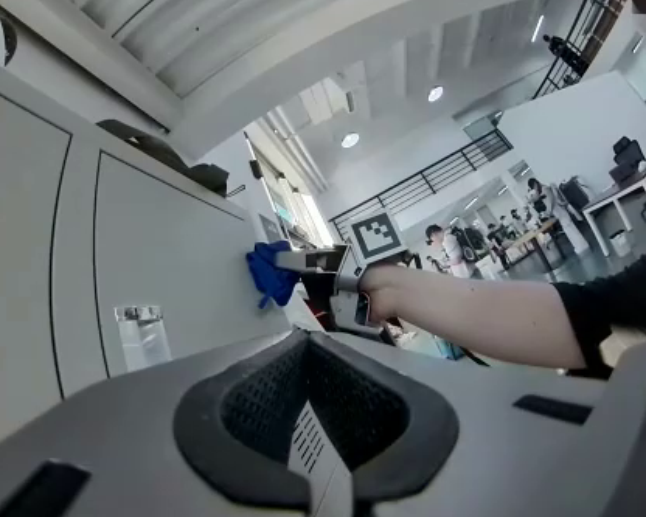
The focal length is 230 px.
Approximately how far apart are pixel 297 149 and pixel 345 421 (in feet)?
16.828

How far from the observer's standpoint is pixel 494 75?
4701 mm

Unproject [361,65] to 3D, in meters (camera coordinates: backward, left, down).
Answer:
(-3.762, -0.842, -3.848)

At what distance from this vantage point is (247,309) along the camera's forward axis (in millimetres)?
299

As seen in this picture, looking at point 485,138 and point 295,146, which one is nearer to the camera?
point 295,146

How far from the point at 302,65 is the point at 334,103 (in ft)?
13.298

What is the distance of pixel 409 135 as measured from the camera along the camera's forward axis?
19.596 feet

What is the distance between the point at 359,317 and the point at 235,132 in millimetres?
1210

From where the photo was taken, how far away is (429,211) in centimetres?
602.5

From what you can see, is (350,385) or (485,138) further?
(485,138)

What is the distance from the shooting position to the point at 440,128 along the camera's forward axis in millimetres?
5823

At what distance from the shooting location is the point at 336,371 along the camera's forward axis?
0.302 feet

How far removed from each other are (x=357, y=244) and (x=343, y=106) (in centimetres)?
517.7

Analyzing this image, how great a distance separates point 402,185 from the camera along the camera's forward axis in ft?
20.293

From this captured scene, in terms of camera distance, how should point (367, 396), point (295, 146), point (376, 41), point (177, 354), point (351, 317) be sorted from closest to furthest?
point (367, 396), point (177, 354), point (351, 317), point (376, 41), point (295, 146)

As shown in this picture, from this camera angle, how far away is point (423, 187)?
6108mm

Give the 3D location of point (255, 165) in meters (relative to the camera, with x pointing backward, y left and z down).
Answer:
(-2.023, 0.634, -0.869)

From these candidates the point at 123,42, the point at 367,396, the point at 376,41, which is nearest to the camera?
the point at 367,396

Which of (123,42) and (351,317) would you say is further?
(123,42)

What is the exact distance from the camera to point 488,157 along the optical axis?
5502 millimetres

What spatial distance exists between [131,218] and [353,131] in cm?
616.2

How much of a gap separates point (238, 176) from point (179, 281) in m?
1.711

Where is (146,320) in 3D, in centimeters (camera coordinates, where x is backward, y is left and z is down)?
(-15.4, 13.4, 5.2)
